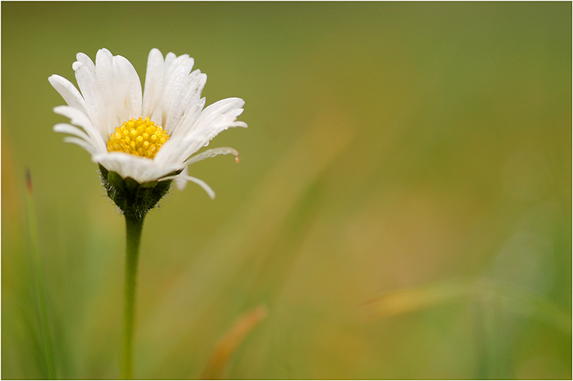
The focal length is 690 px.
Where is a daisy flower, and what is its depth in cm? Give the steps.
Pixel: (142, 122)
Opposite edges: (50, 82), (237, 153)
Apparent size = √((237 − 50)² + (153 − 82)²) = 200 px
Physical size ≈ 2.1 cm
Depth = focal length × physical size / apparent size = 690 × 2.1 / 200 = 7.2 cm
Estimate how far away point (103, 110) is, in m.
0.07
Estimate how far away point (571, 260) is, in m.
0.11
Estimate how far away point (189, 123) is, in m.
0.07
